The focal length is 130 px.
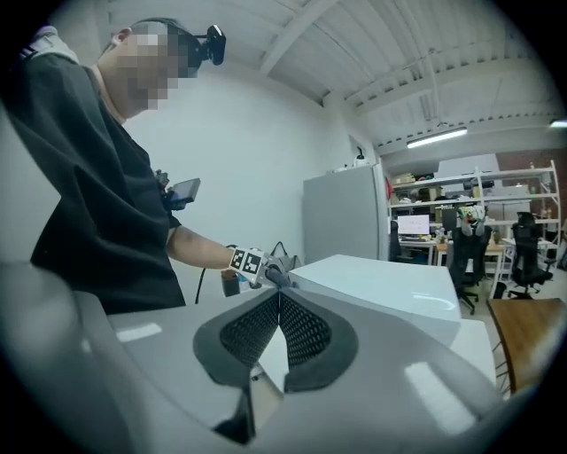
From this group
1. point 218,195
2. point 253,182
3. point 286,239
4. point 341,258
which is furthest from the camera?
point 286,239

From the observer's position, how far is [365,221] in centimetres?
69.6

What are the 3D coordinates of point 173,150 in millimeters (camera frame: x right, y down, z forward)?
(-665, -455, 626)

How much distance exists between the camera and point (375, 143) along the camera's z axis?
242.7 centimetres

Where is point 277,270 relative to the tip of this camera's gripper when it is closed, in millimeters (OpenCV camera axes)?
(-8, 99, 325)

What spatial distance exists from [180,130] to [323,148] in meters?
1.362

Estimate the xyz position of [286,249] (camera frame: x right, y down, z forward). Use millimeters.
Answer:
(34, 193, 1044)

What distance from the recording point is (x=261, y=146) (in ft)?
3.137

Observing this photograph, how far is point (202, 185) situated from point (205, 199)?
0.091m

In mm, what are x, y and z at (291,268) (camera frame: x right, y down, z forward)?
(59, 291, 881)

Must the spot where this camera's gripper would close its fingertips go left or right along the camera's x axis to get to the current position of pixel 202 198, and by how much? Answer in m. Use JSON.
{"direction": "left", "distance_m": 0.472}

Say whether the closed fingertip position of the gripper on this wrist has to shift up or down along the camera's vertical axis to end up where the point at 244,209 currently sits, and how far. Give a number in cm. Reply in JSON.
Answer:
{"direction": "up", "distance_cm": 15.4}

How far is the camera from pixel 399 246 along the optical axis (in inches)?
69.74

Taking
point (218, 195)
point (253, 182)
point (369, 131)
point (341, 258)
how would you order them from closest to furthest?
point (341, 258) < point (218, 195) < point (253, 182) < point (369, 131)

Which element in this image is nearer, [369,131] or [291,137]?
[291,137]

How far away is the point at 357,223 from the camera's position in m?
0.731

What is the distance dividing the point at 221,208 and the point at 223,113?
2.386 feet

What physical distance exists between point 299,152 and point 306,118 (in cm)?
52.8

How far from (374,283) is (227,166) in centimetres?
96.5

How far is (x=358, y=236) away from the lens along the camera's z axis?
0.730 meters

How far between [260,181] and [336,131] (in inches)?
46.71

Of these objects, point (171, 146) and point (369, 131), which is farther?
point (369, 131)

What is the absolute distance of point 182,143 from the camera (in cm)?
65.3

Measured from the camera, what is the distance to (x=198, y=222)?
0.718m

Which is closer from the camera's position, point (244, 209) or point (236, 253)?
point (236, 253)

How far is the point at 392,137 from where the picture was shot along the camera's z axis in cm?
211.2

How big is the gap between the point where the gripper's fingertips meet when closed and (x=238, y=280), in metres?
0.726
